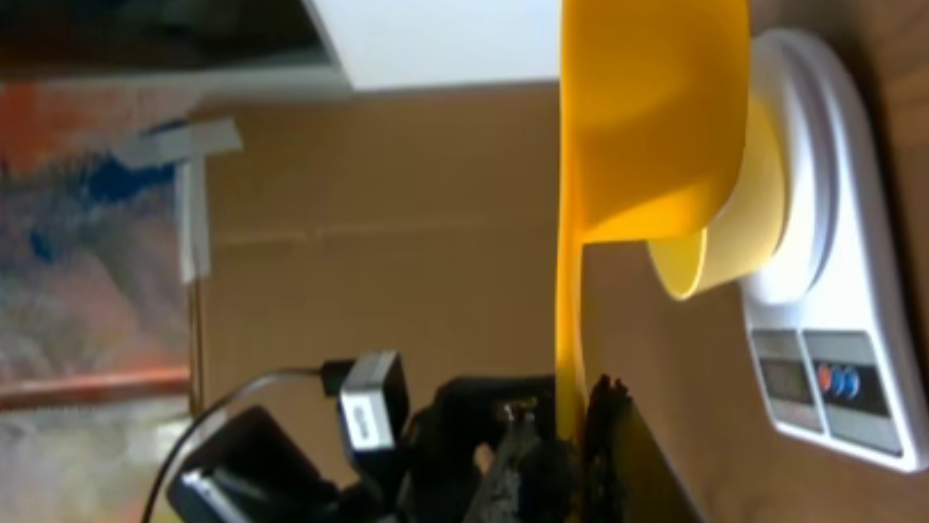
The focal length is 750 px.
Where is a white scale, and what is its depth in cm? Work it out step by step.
Location: (824, 297)
Endpoints: (767, 34), (856, 458)
Size in the image = sqrt((856 - 767)^2 + (458 - 34)^2) = 433 px
True size: about 21.4 cm
Distance from the camera = focal length * true size / size in the image = 750 * 21.4 / 433 = 37.1 cm
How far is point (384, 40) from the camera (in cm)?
101.4
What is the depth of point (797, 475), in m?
0.463
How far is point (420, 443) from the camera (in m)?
0.447
